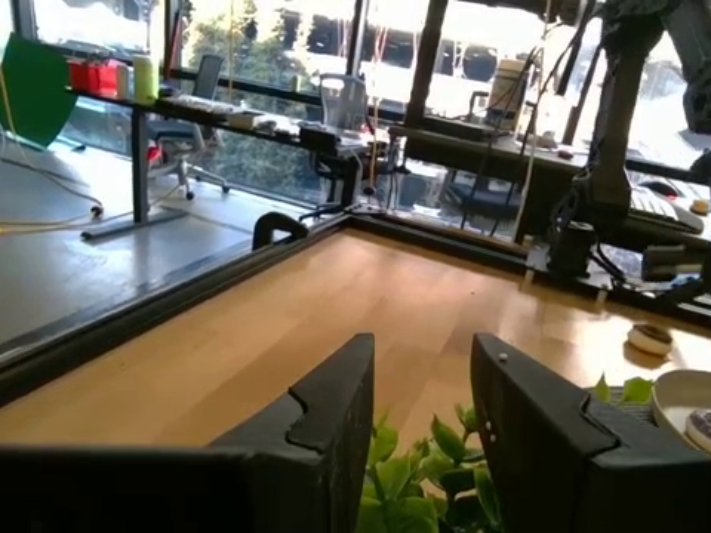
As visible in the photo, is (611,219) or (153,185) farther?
(153,185)

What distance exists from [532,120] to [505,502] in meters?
0.988

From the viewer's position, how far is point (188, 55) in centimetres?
277.4

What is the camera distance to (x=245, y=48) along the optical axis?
2716 millimetres

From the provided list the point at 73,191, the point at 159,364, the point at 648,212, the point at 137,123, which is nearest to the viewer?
the point at 159,364

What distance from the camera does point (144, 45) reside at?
3.042m

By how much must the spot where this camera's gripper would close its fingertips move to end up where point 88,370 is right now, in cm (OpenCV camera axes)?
(-22.1, 6.0, 26.7)

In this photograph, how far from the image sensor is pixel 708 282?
0.430 metres

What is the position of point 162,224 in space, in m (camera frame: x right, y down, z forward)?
(-0.933, -0.204, 2.367)

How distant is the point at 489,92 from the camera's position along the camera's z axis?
124.5cm

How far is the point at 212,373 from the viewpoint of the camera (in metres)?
0.396

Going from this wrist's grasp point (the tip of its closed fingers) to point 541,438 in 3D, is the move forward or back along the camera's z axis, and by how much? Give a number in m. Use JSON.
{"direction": "back", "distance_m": 0.041}

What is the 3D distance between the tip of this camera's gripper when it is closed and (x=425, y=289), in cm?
52.5

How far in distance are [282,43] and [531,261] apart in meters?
2.385

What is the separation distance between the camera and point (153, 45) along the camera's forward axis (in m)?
2.784

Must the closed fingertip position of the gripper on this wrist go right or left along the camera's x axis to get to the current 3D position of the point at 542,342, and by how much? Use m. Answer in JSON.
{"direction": "right", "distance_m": 0.197}

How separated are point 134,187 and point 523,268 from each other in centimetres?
180.4

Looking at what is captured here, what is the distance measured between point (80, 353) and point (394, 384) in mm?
256

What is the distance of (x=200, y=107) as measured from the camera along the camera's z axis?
1.756 metres

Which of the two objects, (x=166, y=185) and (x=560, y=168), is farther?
(x=166, y=185)

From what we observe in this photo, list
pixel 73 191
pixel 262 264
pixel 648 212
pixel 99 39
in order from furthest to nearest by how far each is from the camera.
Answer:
1. pixel 99 39
2. pixel 73 191
3. pixel 648 212
4. pixel 262 264

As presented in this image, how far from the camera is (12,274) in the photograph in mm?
1723

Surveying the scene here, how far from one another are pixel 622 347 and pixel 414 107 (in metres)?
0.664

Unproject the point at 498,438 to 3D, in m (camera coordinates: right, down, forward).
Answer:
(0.026, 0.031, 0.084)

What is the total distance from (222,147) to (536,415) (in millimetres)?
3010

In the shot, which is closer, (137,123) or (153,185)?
(137,123)

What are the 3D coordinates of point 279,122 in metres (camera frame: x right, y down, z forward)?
(-0.281, -0.536, 1.800)
